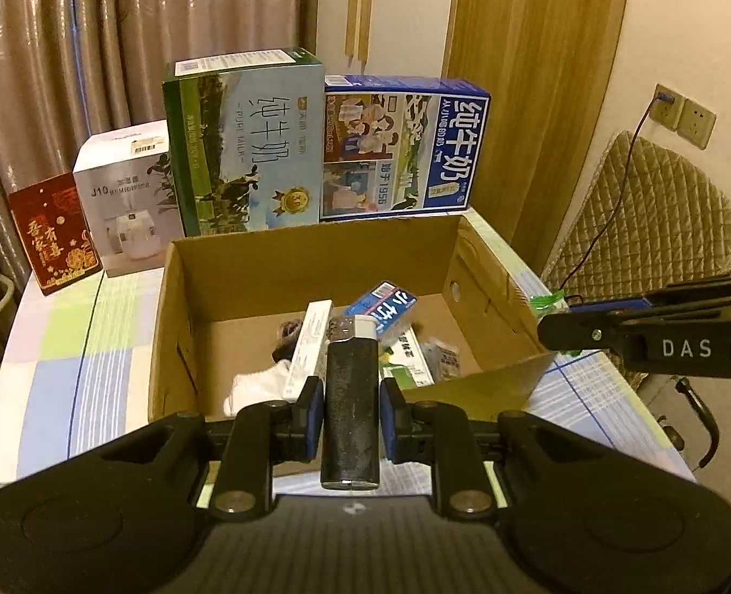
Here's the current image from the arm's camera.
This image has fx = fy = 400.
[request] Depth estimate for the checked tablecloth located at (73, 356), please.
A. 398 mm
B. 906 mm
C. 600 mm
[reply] A
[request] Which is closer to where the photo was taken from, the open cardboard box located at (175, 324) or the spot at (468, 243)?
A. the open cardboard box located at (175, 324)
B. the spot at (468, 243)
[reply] A
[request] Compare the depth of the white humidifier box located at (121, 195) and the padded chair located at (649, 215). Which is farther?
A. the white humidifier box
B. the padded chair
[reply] B
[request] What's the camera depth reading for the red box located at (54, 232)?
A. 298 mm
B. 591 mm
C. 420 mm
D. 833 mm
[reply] C
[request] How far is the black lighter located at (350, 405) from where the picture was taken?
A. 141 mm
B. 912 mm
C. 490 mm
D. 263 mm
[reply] A
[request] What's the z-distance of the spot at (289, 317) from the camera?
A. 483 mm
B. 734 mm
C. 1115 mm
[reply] A
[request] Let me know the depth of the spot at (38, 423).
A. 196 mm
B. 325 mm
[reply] B
